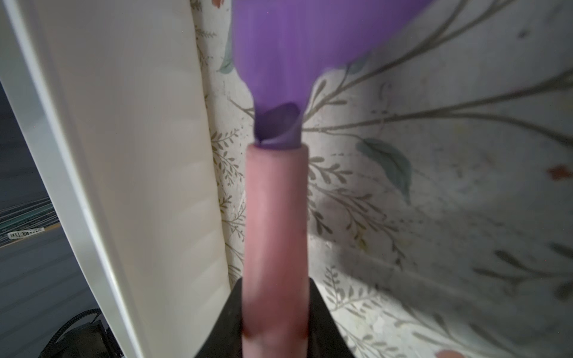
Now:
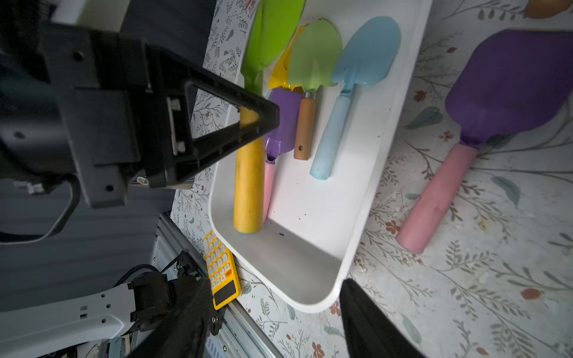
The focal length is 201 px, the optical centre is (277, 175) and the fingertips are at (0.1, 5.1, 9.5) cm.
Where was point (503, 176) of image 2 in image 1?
[376, 136]
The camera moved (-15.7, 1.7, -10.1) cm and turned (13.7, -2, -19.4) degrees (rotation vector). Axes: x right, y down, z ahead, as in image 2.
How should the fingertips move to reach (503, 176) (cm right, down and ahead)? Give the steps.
Same point in image 1: (376, 136)
Lens distortion: small
Corrected for the turn = (376, 136) rotated by (-13.7, 2, 19.4) degrees = (384, 220)
Parallax in x = 384 - 503 = -119 px
Pixels from centre = 384 - 277 = 107 px
Depth = (focal length · move right - pixels from centre · move ahead) / parallax = (201 · (-15.7) - 107 · (-10.1)) / (-119) = (-3155.7 - (-1080.7)) / (-119) = -2075 / (-119) = 17.4 cm
Right of the camera = (x - centre x) · depth / focal length = (503 - 277) · 17.4 / 201 = 19.6 cm
Down from the camera = (y - centre y) · depth / focal length = (176 - 175) · 17.4 / 201 = 0.1 cm
From the fingertips = (right, down, depth) - fingertips = (19.6, 0.1, 17.4) - (0.1, 5.1, 9.5) = (19.5, -5.0, 7.9) cm
Is that point where the fingertips would close? no
